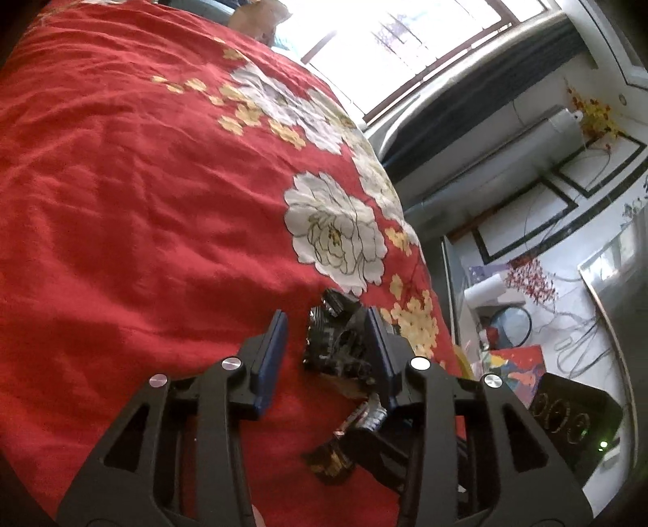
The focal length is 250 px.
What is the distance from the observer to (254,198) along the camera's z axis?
143mm

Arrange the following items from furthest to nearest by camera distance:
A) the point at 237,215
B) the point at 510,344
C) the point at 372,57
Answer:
the point at 372,57 → the point at 510,344 → the point at 237,215

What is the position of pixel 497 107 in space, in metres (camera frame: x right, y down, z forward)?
(1.292, -1.121, 1.264)

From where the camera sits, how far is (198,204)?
11.3 centimetres

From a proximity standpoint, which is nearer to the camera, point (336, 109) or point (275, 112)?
point (275, 112)

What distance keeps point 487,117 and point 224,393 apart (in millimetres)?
2100

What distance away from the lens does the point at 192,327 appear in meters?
0.088

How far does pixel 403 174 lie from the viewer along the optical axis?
1.847m

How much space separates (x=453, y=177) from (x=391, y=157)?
0.486 m

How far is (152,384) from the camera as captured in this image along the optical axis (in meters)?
0.061

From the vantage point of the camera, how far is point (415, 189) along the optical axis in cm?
192.5

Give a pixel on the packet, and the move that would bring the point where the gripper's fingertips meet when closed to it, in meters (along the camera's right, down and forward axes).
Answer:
(336,345), offset (0.007, 0.009, -0.009)

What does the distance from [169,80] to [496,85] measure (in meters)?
2.017

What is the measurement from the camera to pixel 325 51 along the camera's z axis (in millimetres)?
1632

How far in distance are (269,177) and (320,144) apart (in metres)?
0.107

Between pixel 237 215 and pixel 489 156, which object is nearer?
pixel 237 215

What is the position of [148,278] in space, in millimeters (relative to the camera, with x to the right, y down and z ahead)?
(-71, 8, 82)

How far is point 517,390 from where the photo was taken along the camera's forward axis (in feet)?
2.062
